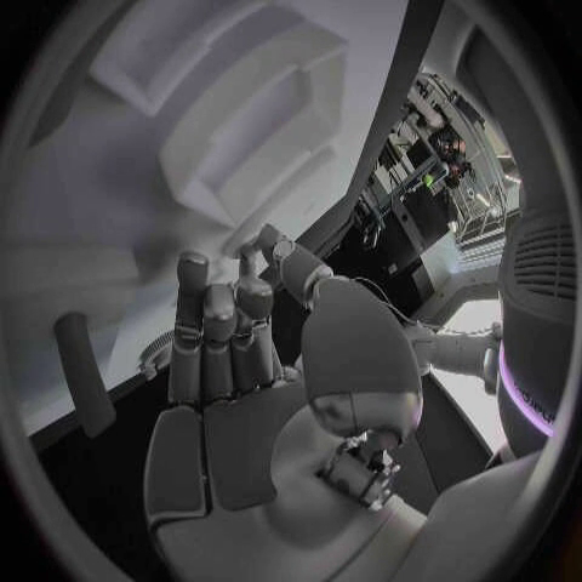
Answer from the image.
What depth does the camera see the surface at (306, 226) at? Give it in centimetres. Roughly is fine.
24 centimetres
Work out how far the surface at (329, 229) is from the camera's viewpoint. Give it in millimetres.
459 millimetres
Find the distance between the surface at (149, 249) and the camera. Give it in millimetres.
64 millimetres
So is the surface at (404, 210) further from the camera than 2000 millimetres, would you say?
no
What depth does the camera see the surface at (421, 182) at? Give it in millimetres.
828 millimetres
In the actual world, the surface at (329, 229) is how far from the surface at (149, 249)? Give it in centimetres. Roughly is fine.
46 centimetres
